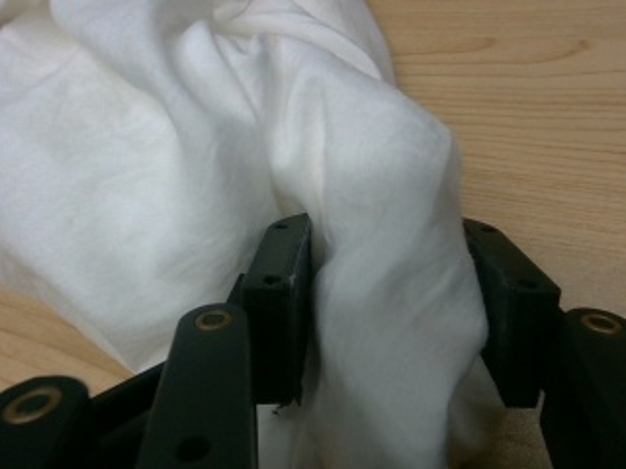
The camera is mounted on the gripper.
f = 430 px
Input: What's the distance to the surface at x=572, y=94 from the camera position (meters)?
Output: Somewhere near 0.141 meters.
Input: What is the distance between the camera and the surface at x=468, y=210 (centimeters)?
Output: Approximately 12.8 centimeters.
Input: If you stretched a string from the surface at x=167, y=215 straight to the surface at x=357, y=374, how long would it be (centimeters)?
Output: The distance is about 5.7 centimeters.
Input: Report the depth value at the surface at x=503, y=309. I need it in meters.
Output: It's 0.071 meters away.
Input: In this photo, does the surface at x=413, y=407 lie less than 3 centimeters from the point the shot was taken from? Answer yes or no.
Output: No
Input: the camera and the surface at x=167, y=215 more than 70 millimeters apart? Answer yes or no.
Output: Yes
